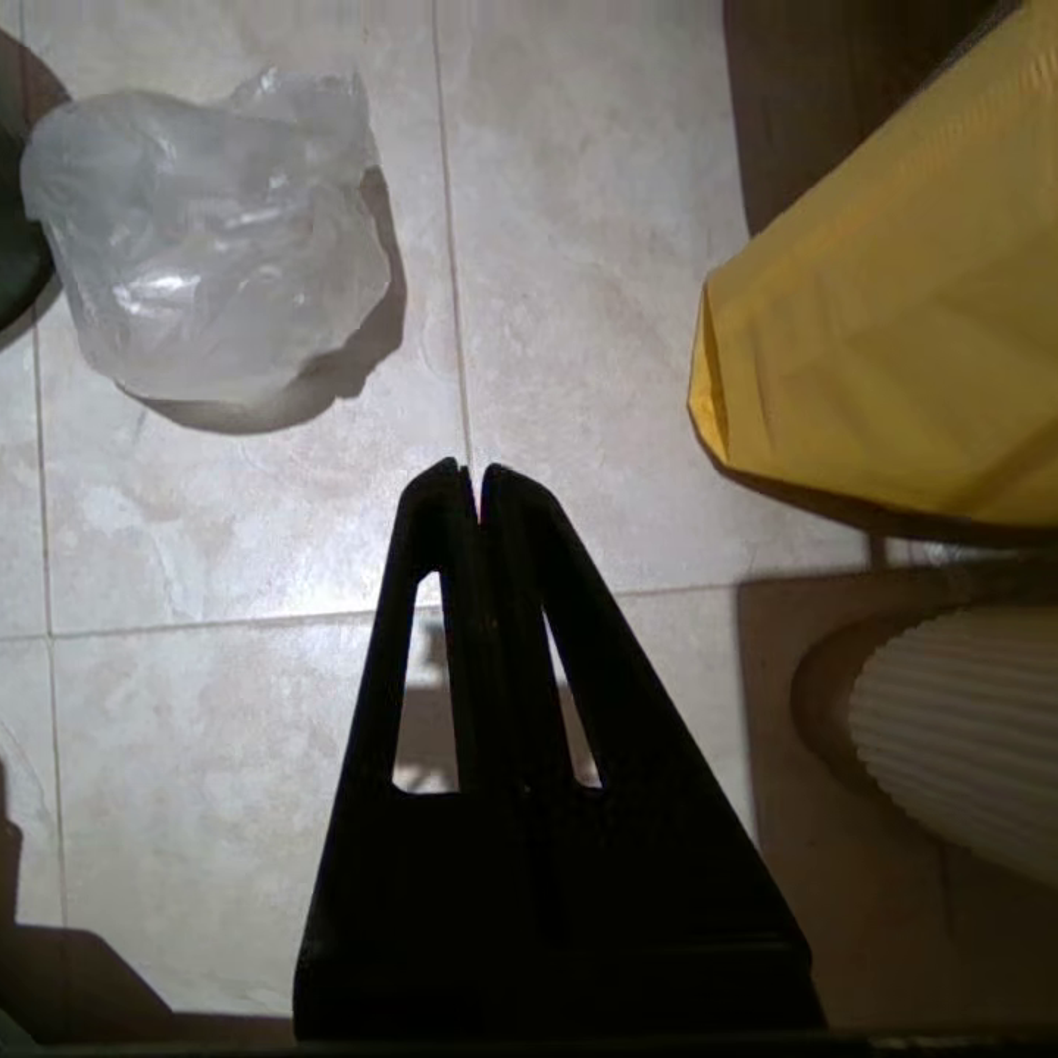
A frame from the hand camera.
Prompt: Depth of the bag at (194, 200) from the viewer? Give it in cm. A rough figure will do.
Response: About 48 centimetres

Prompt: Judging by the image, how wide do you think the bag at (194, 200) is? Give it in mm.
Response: About 173 millimetres

